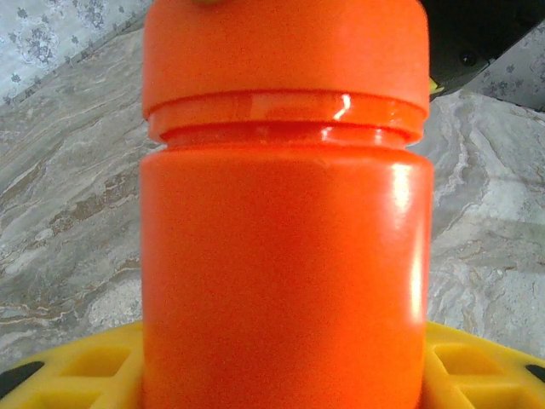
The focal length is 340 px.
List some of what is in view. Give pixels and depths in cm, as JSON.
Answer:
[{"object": "bottle", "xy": [285, 256], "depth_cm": 4.8}]

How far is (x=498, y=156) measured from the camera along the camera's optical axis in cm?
45.4

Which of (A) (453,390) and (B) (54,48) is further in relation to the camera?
(B) (54,48)

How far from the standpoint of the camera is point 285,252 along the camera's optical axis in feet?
0.157

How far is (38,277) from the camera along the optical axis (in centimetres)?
32.5

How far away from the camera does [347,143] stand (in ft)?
0.170

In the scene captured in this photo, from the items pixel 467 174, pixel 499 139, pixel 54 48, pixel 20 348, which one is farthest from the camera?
pixel 54 48

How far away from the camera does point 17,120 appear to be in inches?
17.60

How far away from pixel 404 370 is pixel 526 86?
0.686 meters

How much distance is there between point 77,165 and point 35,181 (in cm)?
4.9

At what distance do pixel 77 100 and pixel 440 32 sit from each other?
509mm

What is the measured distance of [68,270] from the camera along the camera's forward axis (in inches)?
13.03

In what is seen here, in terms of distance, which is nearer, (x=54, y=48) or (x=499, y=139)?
(x=499, y=139)

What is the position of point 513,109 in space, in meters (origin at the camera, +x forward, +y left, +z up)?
(0.515, -0.368, 0.149)

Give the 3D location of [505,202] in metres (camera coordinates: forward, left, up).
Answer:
(0.408, -0.282, 0.003)

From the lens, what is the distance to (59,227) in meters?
0.357

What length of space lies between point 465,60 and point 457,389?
0.102 m

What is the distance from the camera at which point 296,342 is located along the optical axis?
0.163 feet
